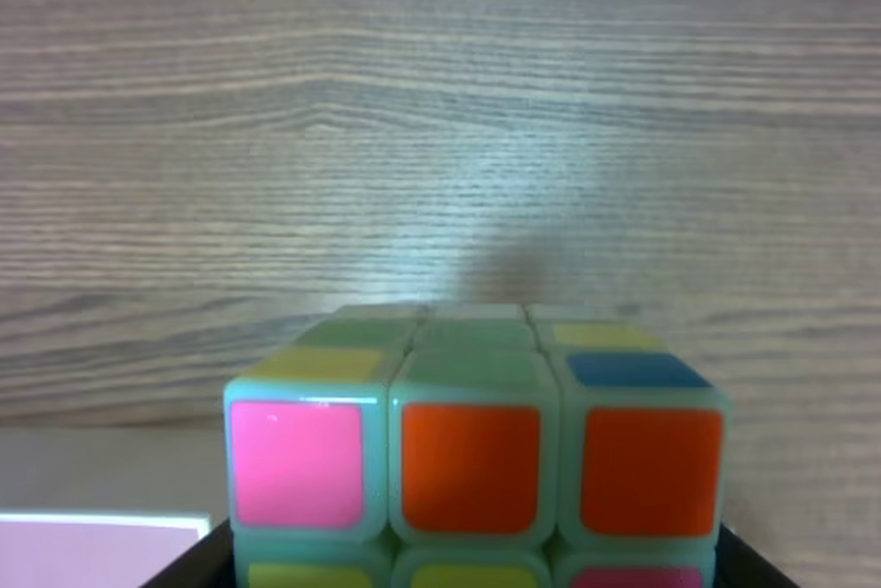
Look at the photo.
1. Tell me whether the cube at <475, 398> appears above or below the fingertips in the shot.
above
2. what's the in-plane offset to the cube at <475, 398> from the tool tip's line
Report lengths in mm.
right 1, up 37
